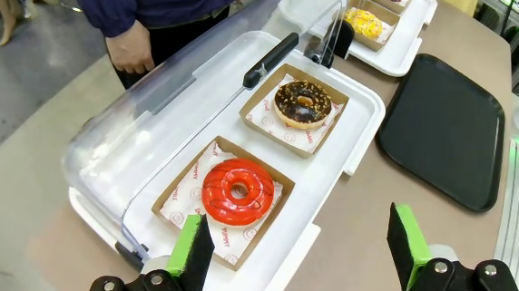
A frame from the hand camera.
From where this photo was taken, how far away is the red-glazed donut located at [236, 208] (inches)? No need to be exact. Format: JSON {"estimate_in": 16}
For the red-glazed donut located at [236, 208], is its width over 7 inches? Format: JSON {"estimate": false}
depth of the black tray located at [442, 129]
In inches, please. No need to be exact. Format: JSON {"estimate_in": 23}
